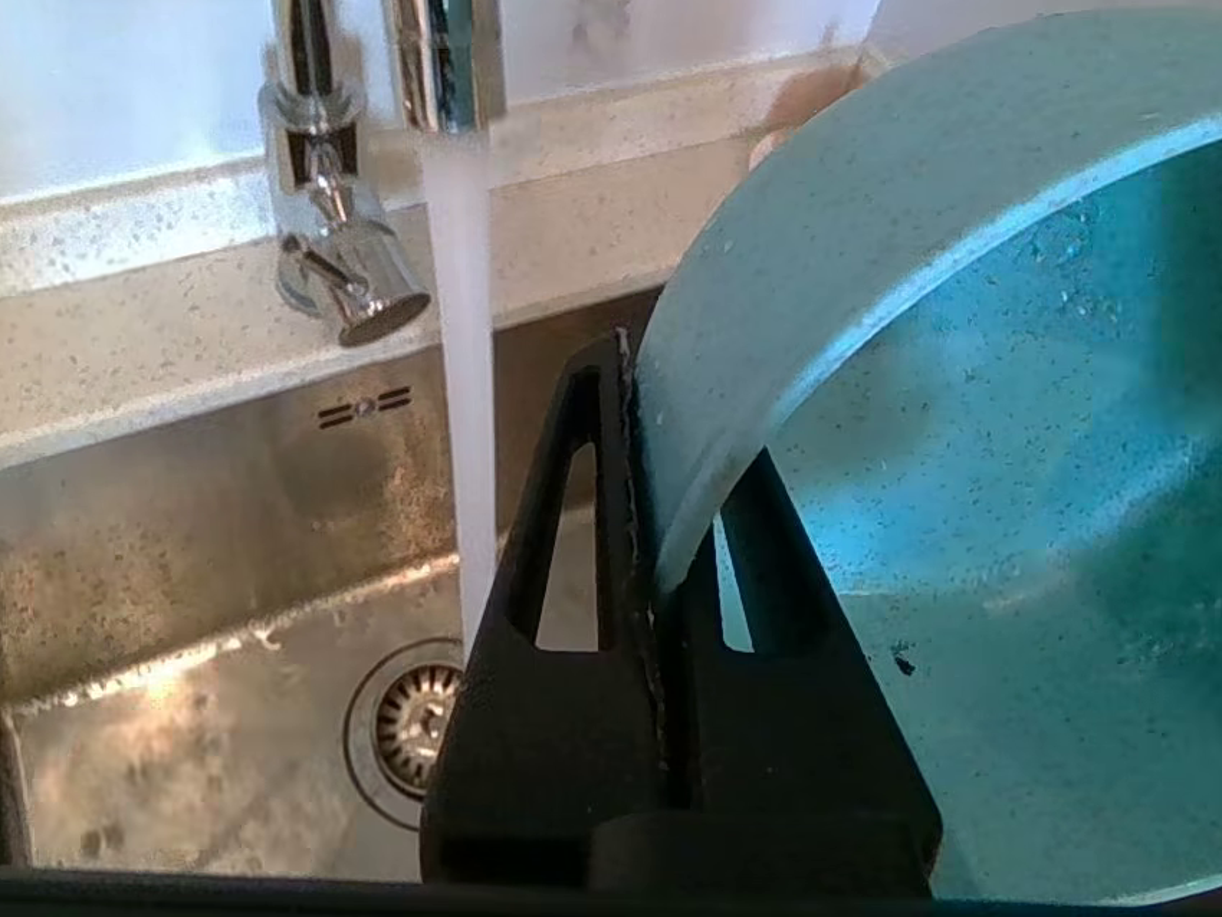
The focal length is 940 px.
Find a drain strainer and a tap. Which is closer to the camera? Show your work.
Drain strainer: at (403, 699), depth ≈ 56.2 cm
Tap: at (345, 275), depth ≈ 36.0 cm
Compare the depths: 36.0 < 56.2
Closer to the camera: tap
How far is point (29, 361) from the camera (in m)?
0.427
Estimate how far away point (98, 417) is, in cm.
41.3
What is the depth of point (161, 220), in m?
0.459
